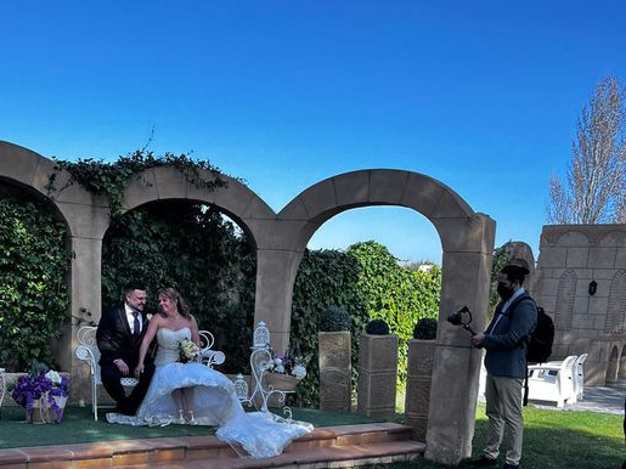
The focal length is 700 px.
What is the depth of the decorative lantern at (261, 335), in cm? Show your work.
Opposite edges: (261, 321), (261, 348)
Physical size ≈ 32.4 cm
Apparent size = 348 - 321 = 27 px
Distance = focal length * physical size / apparent size = 700 * 32.4 / 27 = 840.0 cm
